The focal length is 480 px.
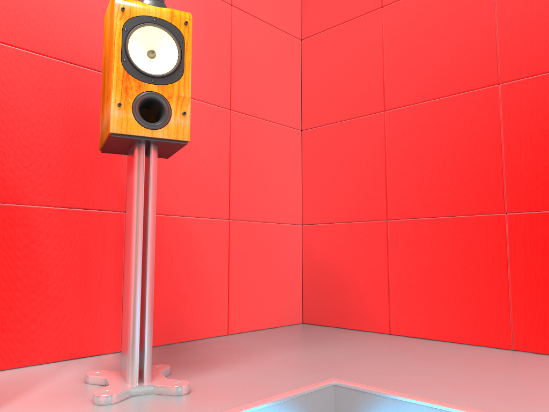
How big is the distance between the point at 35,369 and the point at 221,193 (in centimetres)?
98

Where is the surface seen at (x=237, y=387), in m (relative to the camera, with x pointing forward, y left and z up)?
(1.24, 0.10, -0.47)

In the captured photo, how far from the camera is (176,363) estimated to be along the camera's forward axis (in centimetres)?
152

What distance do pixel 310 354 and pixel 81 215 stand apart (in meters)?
0.92

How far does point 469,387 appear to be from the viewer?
1249mm

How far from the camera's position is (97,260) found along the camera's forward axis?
166 cm

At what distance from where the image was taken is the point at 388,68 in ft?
7.14

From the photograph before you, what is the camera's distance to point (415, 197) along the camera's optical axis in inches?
80.3

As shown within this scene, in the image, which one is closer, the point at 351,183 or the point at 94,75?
the point at 94,75

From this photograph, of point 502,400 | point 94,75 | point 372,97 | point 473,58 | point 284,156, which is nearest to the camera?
point 502,400

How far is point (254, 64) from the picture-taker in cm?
229

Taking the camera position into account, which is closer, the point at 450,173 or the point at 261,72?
the point at 450,173

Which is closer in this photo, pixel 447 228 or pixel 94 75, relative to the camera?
pixel 94 75

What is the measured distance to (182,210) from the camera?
1930 millimetres

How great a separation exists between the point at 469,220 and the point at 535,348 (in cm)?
51

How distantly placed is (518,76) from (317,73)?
1.00m

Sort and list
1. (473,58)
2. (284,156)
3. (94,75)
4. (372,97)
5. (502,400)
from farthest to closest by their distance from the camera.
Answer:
(284,156)
(372,97)
(473,58)
(94,75)
(502,400)

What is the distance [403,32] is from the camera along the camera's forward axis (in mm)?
2137

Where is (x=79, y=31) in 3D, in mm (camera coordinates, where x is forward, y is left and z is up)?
(1668, 684, 610)

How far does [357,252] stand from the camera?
222cm

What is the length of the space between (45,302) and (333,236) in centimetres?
131

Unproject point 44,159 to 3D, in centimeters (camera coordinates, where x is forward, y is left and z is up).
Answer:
(155, 75, 15)

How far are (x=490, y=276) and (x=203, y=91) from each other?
138 cm
